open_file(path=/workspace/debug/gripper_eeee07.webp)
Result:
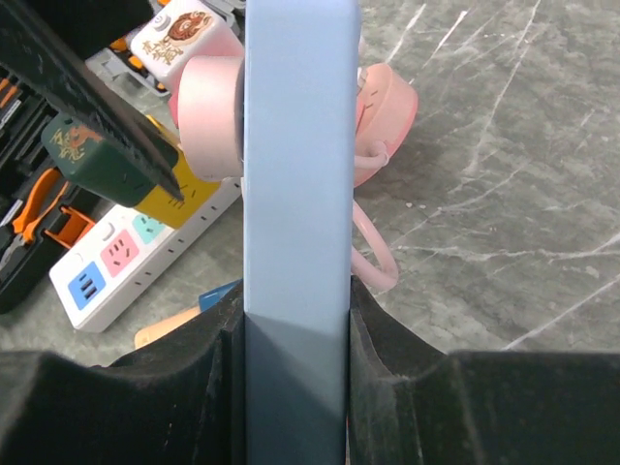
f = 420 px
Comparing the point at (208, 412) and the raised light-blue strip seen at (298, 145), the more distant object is the raised light-blue strip seen at (298, 145).
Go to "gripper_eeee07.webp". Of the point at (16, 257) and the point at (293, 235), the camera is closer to the point at (293, 235).
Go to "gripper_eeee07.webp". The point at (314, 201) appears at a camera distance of 10.2 cm.
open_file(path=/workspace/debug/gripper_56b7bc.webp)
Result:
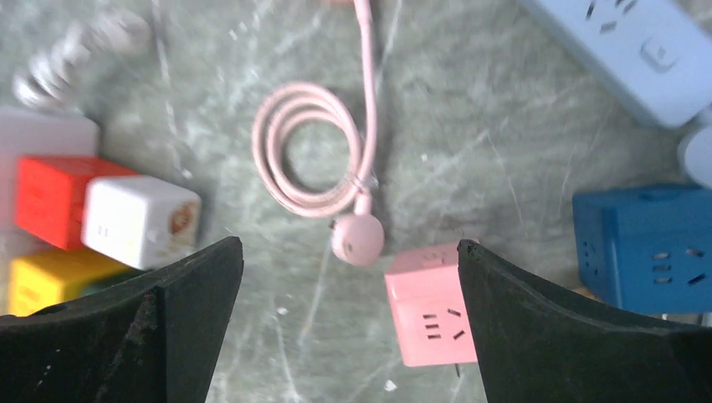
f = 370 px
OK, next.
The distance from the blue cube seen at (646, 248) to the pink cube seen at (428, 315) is 11.7 cm.
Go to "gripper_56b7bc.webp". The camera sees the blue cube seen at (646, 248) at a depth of 18.0 cm.
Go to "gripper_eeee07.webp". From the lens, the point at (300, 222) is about 10.2 cm away.
